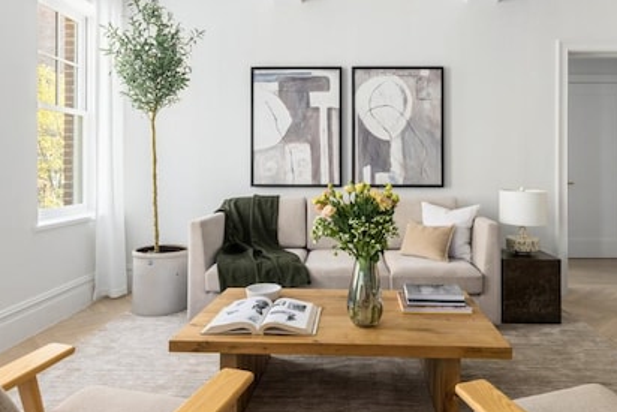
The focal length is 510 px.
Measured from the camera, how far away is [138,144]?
14.8ft

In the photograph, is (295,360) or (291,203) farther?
(291,203)

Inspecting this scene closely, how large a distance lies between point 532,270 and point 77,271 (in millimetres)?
3409

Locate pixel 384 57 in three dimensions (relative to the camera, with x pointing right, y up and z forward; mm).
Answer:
(660, 1290, 4266)

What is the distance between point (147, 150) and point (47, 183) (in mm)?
847

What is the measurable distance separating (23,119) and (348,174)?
7.89 ft

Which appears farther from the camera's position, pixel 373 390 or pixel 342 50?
pixel 342 50

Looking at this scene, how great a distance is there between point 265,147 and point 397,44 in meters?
1.45

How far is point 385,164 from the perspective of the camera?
4297mm

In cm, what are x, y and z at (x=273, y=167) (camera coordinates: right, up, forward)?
(-29, 34, 439)

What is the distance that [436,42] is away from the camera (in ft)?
13.9

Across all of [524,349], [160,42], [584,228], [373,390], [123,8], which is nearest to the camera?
[373,390]

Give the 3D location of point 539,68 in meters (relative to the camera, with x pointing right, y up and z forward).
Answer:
(2.01, 1.19, 4.16)

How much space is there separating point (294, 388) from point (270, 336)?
0.54 metres

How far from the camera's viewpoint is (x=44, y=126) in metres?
3.86

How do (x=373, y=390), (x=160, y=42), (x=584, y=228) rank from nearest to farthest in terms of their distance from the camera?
(x=373, y=390)
(x=160, y=42)
(x=584, y=228)

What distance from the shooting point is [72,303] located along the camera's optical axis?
400cm

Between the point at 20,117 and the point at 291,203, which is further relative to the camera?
the point at 291,203

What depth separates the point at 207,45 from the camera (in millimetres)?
4386

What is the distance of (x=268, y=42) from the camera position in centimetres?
435

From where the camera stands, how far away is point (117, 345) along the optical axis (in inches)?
129

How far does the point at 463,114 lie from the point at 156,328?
2932 millimetres

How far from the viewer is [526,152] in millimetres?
4223
